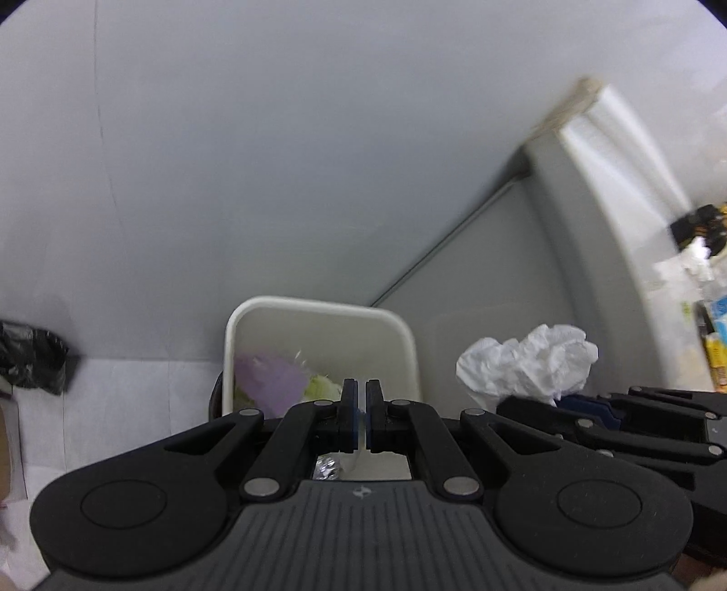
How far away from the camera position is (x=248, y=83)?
6.42 inches

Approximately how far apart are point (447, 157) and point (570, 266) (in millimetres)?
132

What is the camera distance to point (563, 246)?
0.214m

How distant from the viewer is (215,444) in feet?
0.261

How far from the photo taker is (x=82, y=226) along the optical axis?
0.752 ft

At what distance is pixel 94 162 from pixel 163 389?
56.8 centimetres

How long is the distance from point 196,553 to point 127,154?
0.254 m

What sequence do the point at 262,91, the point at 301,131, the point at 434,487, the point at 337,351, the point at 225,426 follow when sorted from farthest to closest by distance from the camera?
the point at 337,351 > the point at 301,131 > the point at 262,91 > the point at 225,426 > the point at 434,487

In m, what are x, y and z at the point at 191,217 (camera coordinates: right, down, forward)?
(-0.153, -0.081, 0.265)

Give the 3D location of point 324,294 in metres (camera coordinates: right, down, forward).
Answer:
(-0.051, -0.018, 0.452)

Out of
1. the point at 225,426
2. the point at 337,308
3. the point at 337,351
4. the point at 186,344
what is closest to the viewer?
the point at 225,426

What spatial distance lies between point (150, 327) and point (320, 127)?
1.432 feet

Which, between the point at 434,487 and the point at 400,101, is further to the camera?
the point at 400,101

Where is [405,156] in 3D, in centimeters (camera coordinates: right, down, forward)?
(3.5, -12.0, 24.5)

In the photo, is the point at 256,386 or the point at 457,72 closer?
the point at 457,72

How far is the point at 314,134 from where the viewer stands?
21.3 centimetres

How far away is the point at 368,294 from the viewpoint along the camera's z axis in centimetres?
47.8

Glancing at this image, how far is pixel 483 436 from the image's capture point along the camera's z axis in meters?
0.078

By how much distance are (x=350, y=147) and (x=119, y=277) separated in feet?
1.001

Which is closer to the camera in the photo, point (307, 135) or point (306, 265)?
point (307, 135)

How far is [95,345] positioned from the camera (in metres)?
0.502

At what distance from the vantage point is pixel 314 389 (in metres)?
0.422

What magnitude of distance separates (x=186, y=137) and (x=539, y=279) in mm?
292
